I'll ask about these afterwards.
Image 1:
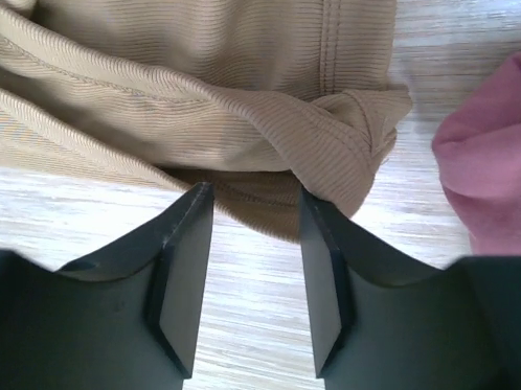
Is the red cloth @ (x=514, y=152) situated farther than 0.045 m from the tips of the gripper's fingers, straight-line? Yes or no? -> yes
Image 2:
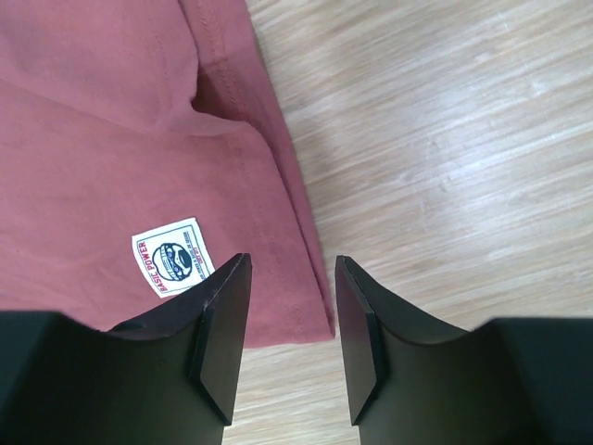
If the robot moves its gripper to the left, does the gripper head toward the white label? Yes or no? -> yes
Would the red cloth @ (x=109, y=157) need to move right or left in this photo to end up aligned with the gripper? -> right
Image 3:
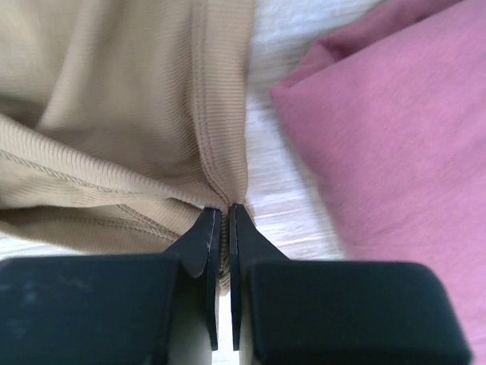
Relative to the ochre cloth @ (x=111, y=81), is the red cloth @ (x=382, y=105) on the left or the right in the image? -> right
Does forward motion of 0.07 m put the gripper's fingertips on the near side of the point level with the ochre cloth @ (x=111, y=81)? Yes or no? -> no
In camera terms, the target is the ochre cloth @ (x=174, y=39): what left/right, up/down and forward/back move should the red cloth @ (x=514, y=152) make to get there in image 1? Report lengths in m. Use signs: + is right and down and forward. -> [-0.097, -0.041, 0.052]
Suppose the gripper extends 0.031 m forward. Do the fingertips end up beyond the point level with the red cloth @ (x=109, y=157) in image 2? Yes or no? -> no
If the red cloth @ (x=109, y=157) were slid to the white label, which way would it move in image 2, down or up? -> down
